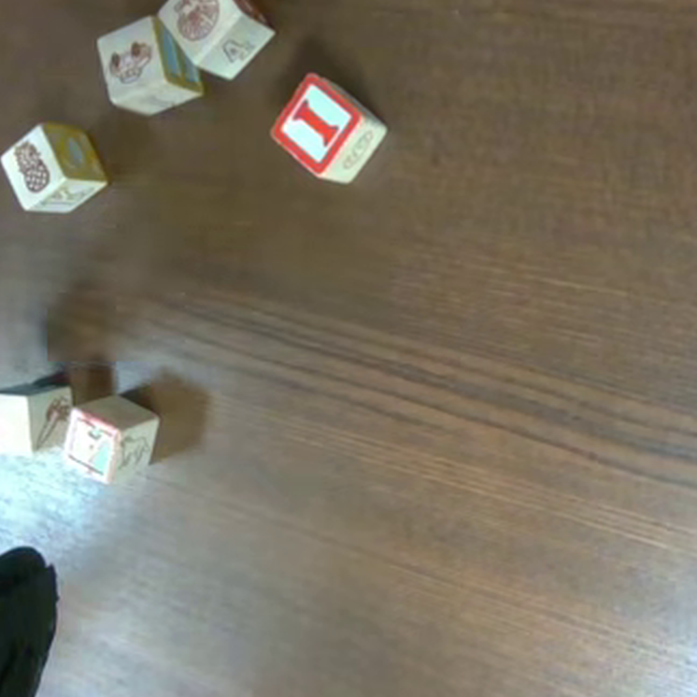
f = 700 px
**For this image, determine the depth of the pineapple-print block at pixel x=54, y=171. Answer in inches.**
13 in

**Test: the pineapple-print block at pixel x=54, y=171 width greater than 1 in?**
yes

